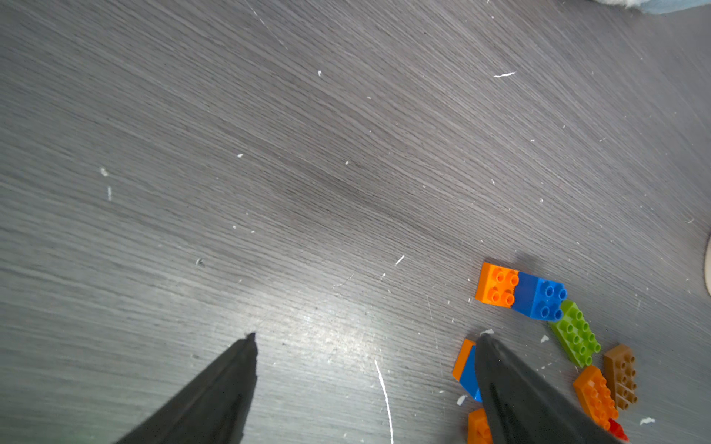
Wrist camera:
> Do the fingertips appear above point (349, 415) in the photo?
Yes.
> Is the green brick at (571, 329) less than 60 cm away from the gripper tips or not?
yes
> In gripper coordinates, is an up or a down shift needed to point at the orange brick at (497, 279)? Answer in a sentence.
In the gripper's own frame, the vertical direction toward the orange brick at (497, 279) is down.
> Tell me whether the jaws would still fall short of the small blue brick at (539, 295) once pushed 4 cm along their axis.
yes
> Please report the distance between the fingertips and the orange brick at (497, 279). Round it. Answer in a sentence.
I estimate 16 cm.
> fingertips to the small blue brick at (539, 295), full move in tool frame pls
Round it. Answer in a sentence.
Shift 15 cm right, 6 cm down and 9 cm forward.
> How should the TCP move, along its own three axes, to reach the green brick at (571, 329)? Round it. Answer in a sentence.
The fingertips will meet the green brick at (571, 329) after a gripper-frame move of 21 cm right, 11 cm down and 11 cm forward.
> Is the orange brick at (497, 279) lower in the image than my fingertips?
No.
